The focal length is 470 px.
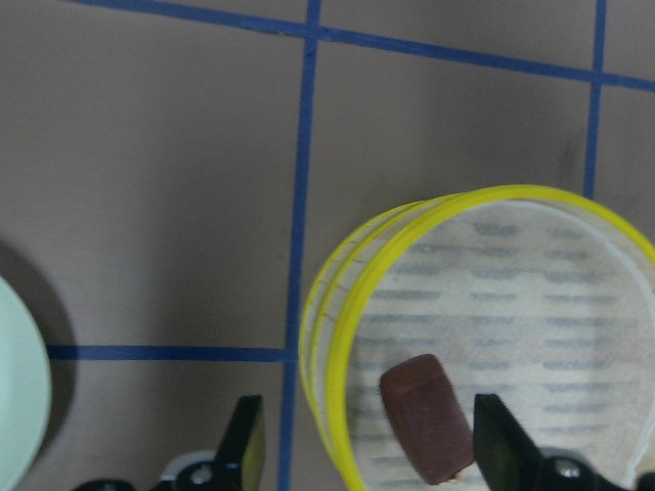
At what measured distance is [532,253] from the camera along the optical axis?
1.093 feet

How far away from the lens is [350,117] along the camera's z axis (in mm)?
386

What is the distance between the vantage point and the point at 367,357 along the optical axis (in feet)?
1.108

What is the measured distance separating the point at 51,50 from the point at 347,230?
26.1cm

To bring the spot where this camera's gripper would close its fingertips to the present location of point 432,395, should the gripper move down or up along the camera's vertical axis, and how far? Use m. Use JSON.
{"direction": "down", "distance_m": 0.037}

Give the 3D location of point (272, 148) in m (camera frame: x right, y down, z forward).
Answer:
(-0.047, -0.076, 0.377)

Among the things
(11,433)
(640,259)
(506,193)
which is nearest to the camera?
(506,193)

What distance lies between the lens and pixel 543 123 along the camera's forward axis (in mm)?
411

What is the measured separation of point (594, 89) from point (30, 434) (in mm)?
531

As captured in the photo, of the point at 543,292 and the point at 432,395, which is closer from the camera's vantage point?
the point at 432,395

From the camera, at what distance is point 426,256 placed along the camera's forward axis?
1.088ft

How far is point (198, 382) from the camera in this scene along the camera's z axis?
0.370 metres

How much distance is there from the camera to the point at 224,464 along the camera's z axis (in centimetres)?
11.3

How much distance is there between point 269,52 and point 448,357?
0.270 m

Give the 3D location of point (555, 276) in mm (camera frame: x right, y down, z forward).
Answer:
(159, 23, 336)

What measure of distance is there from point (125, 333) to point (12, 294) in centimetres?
8.0

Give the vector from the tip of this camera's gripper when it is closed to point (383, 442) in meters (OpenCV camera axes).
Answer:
(0.025, 0.083, 0.177)

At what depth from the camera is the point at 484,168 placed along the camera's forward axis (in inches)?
15.90

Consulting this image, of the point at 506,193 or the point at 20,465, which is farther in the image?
the point at 20,465

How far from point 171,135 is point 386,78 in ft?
0.585

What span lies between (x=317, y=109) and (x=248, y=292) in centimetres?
15.6

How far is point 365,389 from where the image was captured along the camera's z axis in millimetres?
336

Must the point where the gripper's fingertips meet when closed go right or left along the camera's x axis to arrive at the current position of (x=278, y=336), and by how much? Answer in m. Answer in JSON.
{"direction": "left", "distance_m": 0.054}

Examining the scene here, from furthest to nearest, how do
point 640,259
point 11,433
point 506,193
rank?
1. point 11,433
2. point 640,259
3. point 506,193

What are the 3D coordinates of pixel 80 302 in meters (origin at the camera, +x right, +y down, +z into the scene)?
(-0.188, 0.043, 0.353)

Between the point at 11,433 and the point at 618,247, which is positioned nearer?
the point at 618,247

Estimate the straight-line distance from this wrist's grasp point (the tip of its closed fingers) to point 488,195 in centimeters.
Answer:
17.2
